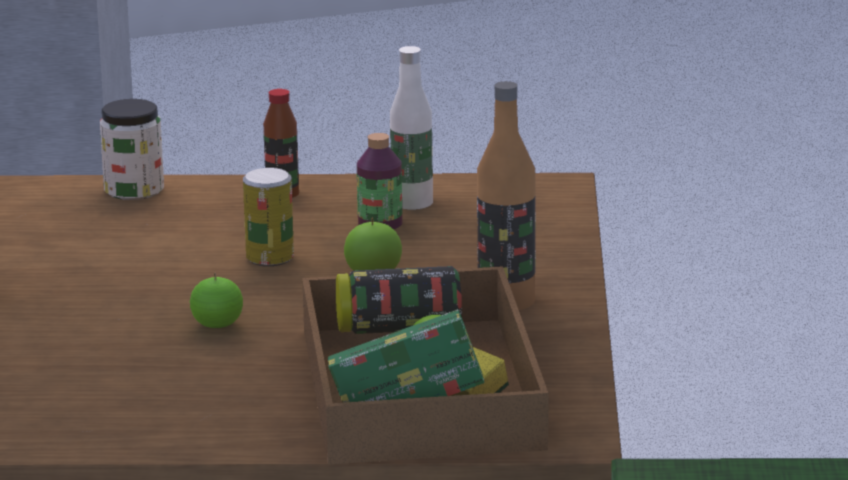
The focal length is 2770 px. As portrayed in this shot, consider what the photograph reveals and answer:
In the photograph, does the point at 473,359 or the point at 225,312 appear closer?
the point at 473,359

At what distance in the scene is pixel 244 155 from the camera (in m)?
6.114

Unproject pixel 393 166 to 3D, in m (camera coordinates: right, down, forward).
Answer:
(-0.043, -0.103, 3.866)

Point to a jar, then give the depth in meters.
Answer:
[395, 297], 3.435 meters

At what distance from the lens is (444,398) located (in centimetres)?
322.0

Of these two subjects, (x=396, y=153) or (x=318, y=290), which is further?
(x=396, y=153)

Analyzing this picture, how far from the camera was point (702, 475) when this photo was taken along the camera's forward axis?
2.669 metres

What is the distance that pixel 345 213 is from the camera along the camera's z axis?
395.6 centimetres

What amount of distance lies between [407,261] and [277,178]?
213 mm

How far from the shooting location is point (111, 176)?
4.006 meters

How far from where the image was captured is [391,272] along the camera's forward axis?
3.456 m

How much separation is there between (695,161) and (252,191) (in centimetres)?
244.6

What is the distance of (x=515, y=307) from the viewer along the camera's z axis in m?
3.458

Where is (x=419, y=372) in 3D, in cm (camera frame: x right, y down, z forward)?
(-0.5, 15.5, 323.7)

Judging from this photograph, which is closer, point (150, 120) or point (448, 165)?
point (150, 120)

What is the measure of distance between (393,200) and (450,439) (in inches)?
27.92

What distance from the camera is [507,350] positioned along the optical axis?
3.511m

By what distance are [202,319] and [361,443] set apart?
0.426 meters
